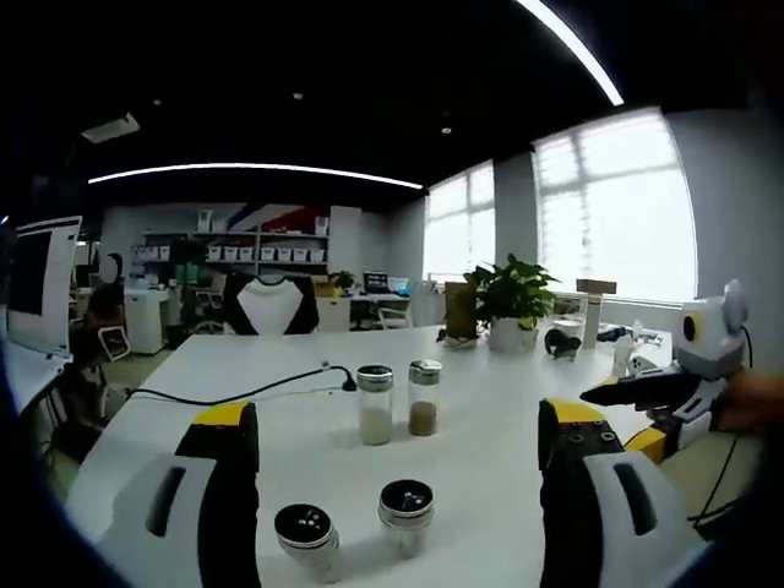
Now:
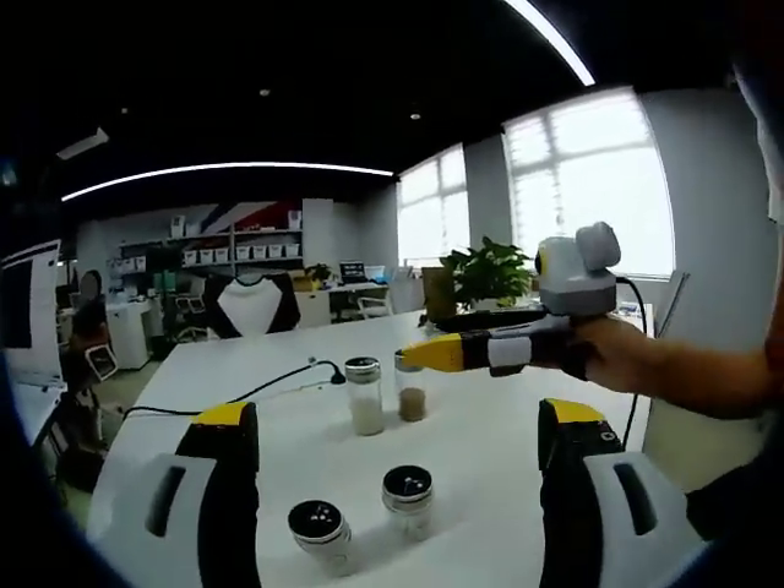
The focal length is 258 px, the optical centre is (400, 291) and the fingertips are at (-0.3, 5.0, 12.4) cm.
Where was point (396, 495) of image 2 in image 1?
[393, 509]
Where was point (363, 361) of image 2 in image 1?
[376, 370]
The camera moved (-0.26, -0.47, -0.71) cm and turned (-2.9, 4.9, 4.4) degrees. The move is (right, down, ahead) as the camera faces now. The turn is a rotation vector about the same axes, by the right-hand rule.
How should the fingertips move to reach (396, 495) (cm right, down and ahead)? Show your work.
In image 1: (393, 509)
Lens distortion: too large to triangulate
Estimated depth ~ 16.0 cm
Right of the camera ~ -0.3 cm
Down from the camera ~ 16.4 cm
Offset = (right, down, depth) - fingertips = (-0.3, 16.4, 16.0) - (-0.3, 5.0, 12.4) = (0.0, 11.4, 3.6) cm
Would closing now pinch that exact spot? no
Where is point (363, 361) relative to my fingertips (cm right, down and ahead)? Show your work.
In image 1: (376, 370)
Lens distortion: small
Without the rotation = (376, 370) rotated by (2.9, -4.9, -4.4) degrees = (360, 359)
Parallax in x = 360 - 363 = -3 px, too small to triangulate
Estimated depth ~ 38.2 cm
Right of the camera ~ -5.6 cm
Down from the camera ~ 10.8 cm
Offset = (right, down, depth) - fingertips = (-5.6, 10.8, 38.2) - (-0.3, 5.0, 12.4) = (-5.3, 5.8, 25.8) cm
Would closing now pinch that exact spot? no
